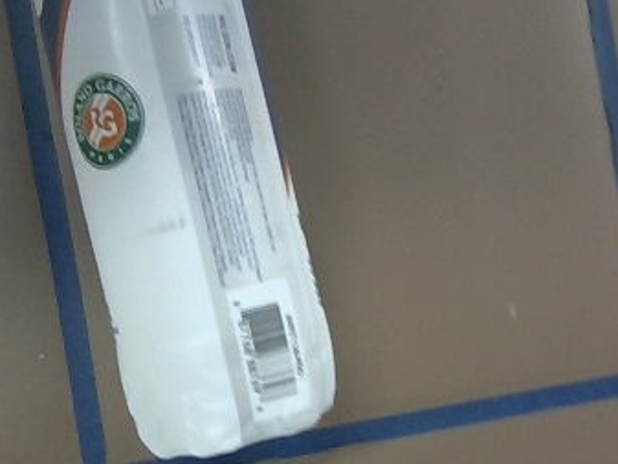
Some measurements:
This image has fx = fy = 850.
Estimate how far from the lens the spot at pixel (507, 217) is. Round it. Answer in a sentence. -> It's 36 centimetres away.
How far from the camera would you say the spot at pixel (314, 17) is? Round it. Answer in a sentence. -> Its depth is about 36 centimetres.
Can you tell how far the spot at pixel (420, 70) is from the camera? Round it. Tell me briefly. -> 36 centimetres or so.
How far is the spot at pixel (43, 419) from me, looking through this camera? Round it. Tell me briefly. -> Looks like 33 centimetres.
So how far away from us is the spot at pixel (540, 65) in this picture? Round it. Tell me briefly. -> About 37 centimetres.
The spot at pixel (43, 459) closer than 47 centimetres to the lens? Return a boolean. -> true
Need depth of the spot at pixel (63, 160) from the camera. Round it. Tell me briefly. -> About 34 centimetres.
